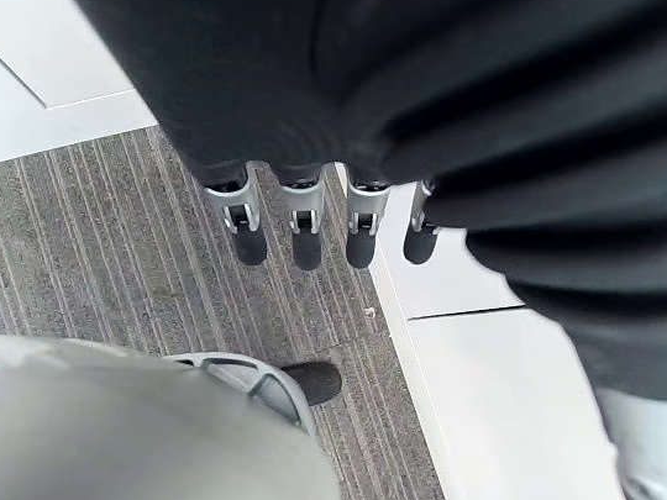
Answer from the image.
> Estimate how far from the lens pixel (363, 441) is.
63.7 cm
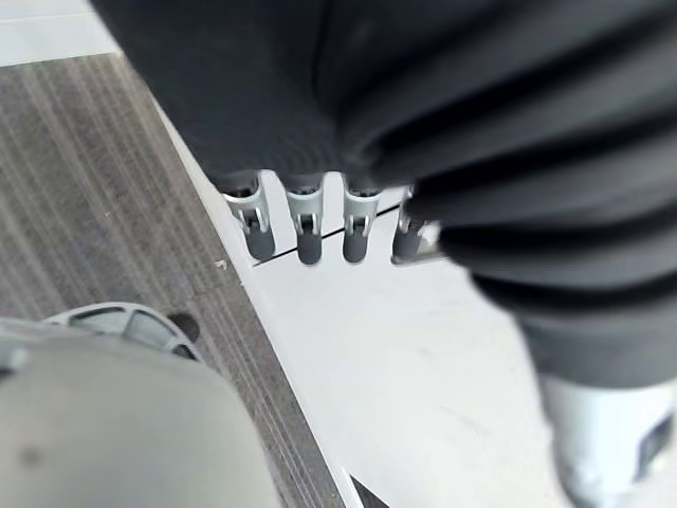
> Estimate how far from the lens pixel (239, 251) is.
60.8 cm
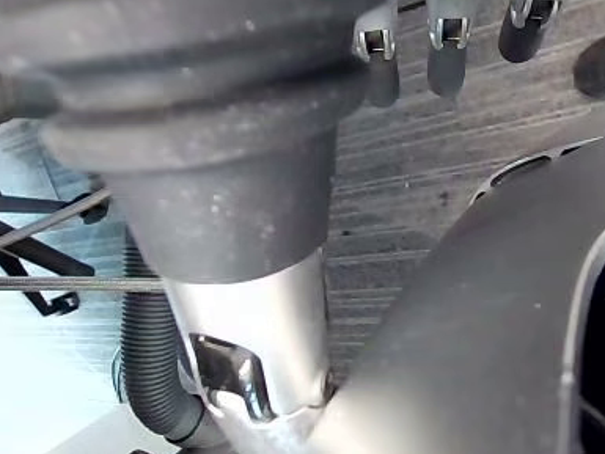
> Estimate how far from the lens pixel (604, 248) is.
6.6 cm
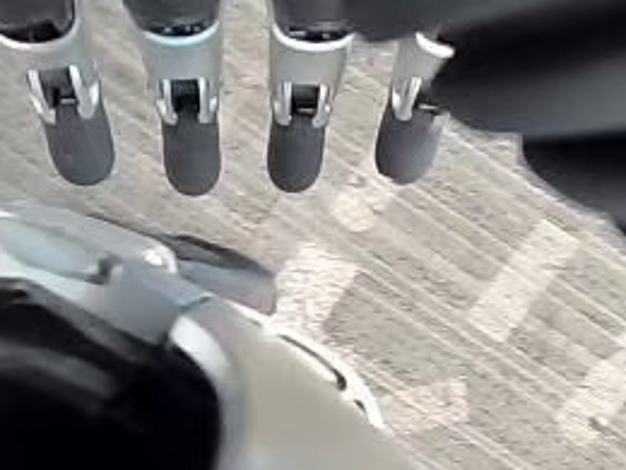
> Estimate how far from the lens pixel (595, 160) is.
7.2 cm
